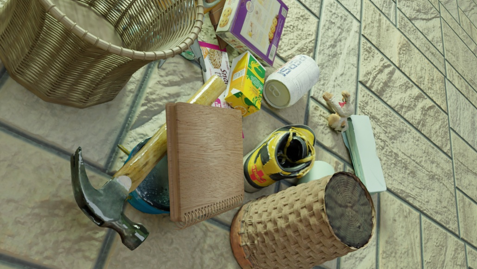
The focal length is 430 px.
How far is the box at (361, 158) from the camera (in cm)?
104.4
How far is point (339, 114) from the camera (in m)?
0.991
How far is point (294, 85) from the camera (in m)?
0.882
